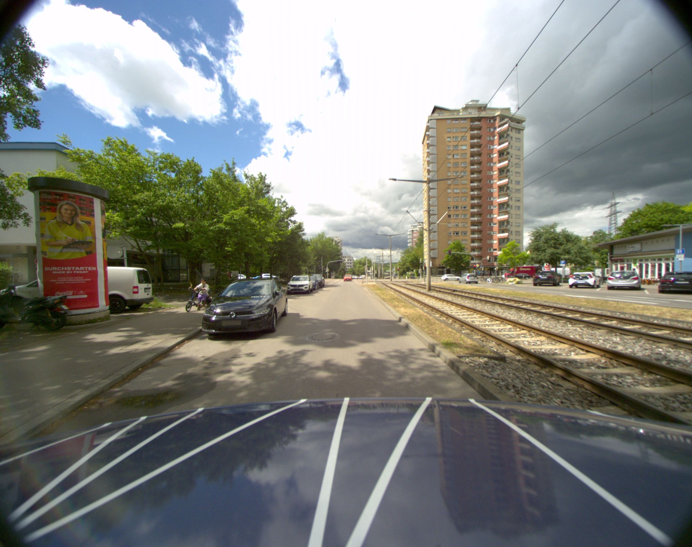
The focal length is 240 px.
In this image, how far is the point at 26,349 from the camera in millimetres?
5251

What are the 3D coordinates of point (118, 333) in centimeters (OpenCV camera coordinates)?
(-631, 158, 670)

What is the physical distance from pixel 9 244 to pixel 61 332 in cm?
1839

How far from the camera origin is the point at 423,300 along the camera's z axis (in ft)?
49.1

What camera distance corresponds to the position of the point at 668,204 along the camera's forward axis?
42592 millimetres

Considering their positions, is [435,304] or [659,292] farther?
[659,292]

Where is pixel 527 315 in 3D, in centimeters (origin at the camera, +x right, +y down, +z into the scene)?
(677, 148, 915)

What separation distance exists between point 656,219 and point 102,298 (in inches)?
2802

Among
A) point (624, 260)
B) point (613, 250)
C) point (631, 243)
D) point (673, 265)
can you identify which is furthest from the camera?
point (613, 250)

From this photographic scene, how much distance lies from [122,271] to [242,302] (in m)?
6.88

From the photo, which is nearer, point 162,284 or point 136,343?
point 136,343

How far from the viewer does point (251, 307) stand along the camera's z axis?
20.0ft

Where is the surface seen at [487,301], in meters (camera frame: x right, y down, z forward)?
(7.53, 1.35, 13.08)

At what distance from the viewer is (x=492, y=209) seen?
78.4 metres

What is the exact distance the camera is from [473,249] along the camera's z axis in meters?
79.6

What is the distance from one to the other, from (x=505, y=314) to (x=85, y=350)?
12.5 meters

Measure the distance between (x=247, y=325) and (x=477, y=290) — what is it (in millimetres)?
18591

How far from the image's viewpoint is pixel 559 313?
9665 mm

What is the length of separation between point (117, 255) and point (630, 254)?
5358cm

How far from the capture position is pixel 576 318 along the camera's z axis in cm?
877

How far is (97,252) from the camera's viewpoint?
24.6ft

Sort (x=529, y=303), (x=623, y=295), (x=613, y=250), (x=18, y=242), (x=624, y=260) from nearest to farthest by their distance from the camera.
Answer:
(x=529, y=303), (x=623, y=295), (x=18, y=242), (x=624, y=260), (x=613, y=250)

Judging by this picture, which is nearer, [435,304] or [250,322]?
[250,322]
